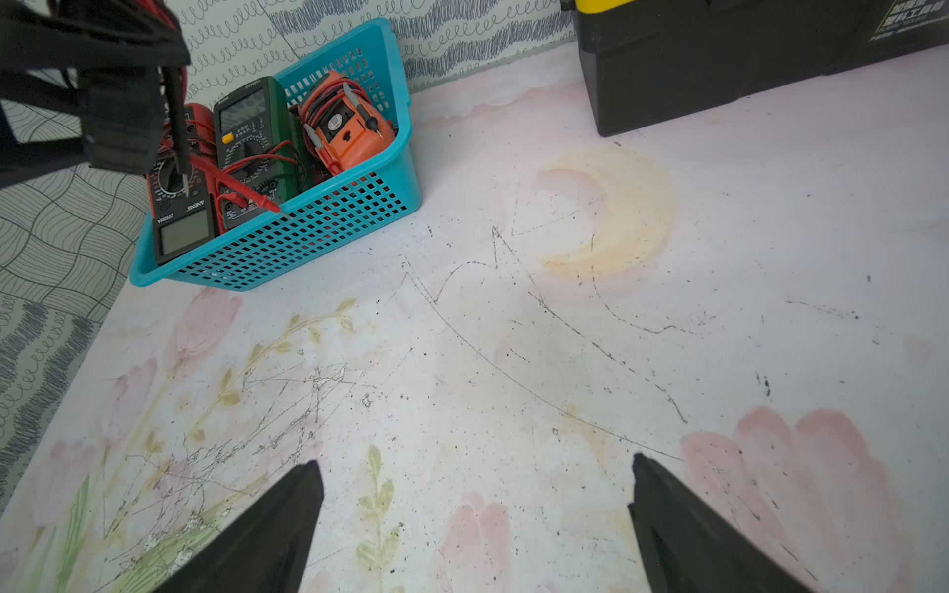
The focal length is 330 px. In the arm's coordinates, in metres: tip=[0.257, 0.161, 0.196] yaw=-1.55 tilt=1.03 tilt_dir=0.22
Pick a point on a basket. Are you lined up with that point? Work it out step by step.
Basket: pixel (373, 192)
Where the gripper would land, going straight down: (551, 492)
Offset right in the picture ≈ -0.146 m
Offset up in the picture ≈ 0.256 m
Picture right, in the arm's axes = (cos(yaw), sin(yaw)) = (cos(-1.55), sin(-1.55)) = (0.021, -1.000)
Picture up, in the arm's axes = (-sin(yaw), cos(yaw)) = (1.000, 0.021)
Move = offset right × picture right + offset up × picture up = -0.146 × (0.021, -1.000) + 0.256 × (1.000, 0.021) = (0.253, 0.151) m
Target = tip + move = (0.257, 0.161) + (0.253, 0.151) = (0.510, 0.312) m
Length of the move = √(0.253² + 0.151²) = 0.295 m
Lined up (within 0.02 m)? 0.295 ≥ 0.02, so no
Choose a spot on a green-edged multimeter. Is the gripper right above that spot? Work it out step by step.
Green-edged multimeter: pixel (255, 122)
Where the gripper would land, going straight down: (551, 492)
Offset right in the picture ≈ -0.272 m
Offset up in the picture ≈ 0.336 m
Picture right, in the arm's axes = (cos(yaw), sin(yaw)) = (cos(-1.55), sin(-1.55)) = (0.021, -1.000)
Picture up, in the arm's axes = (-sin(yaw), cos(yaw)) = (1.000, 0.021)
Move = offset right × picture right + offset up × picture up = -0.272 × (0.021, -1.000) + 0.336 × (1.000, 0.021) = (0.330, 0.279) m
Target = tip + move = (0.257, 0.161) + (0.330, 0.279) = (0.587, 0.440) m
Length of the move = √(0.330² + 0.279²) = 0.432 m
Lined up (within 0.02 m)? 0.432 ≥ 0.02, so no
